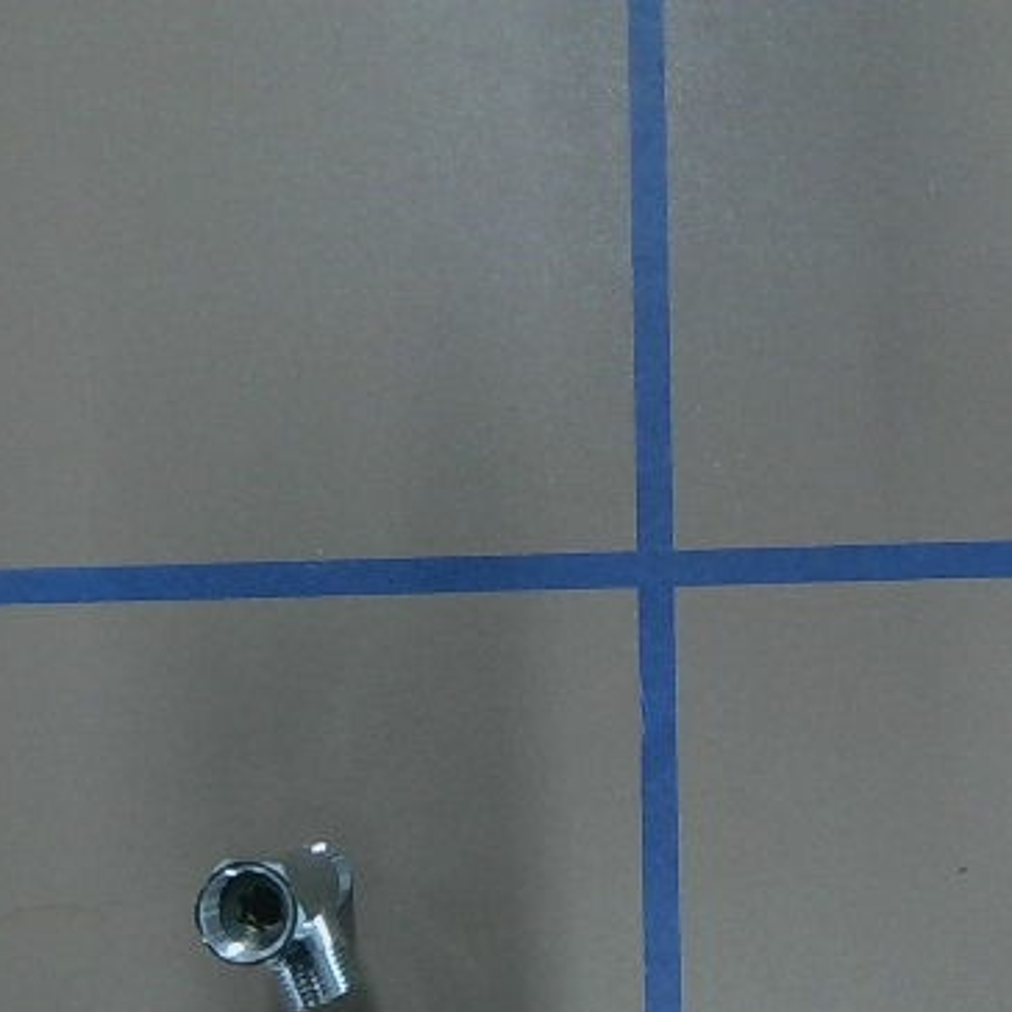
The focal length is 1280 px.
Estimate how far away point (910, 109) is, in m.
0.354
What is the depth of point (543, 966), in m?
0.353
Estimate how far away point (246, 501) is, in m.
0.358
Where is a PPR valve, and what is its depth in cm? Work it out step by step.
Position in the image: (265, 910)
Opposite edges: (201, 933), (343, 926)
Size in pixels = √((343 − 201)² + (933 − 926)²) = 142 px
Actual size ≈ 3.6 cm
Distance = focal length × actual size ÷ size in pixels = 1280 × 3.6 ÷ 142 = 32.5 cm
